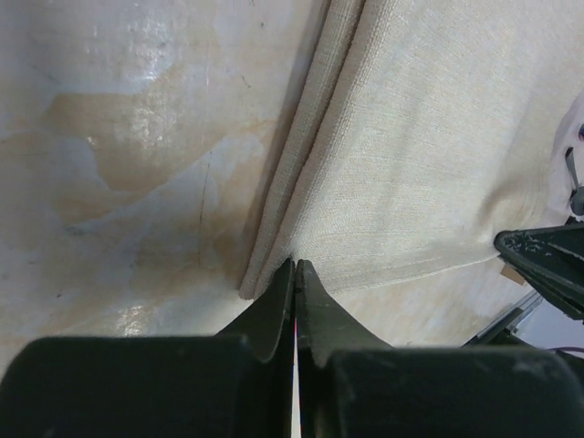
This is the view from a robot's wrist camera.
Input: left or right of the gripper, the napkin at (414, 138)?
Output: Right, I think.
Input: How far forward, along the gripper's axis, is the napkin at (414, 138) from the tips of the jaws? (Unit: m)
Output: I'd say 0.058 meters.
